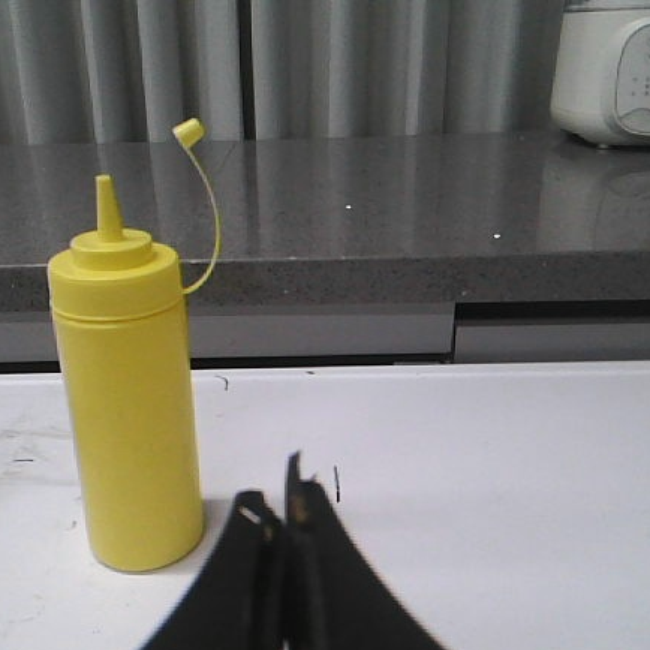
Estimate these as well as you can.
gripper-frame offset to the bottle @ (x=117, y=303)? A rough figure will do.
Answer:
left: 3 inches / down: 1 inch / forward: 8 inches
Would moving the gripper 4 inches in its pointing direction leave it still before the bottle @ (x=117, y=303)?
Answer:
yes
